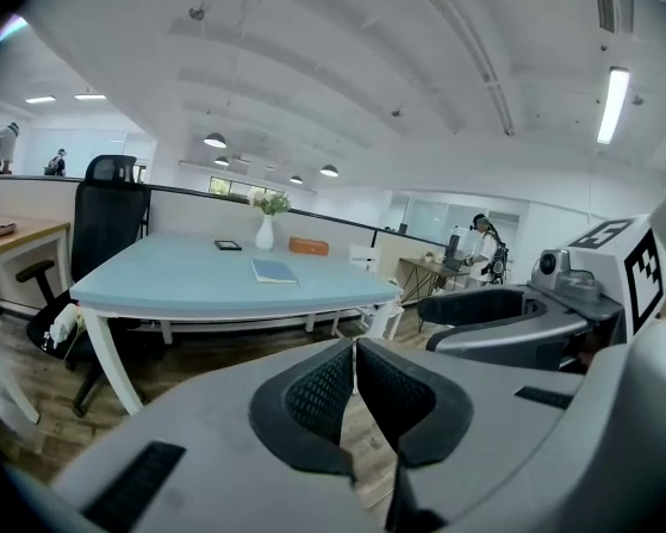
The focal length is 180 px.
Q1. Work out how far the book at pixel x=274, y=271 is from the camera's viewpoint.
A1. around 0.69 metres

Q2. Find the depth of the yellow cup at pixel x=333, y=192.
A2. no yellow cup in view

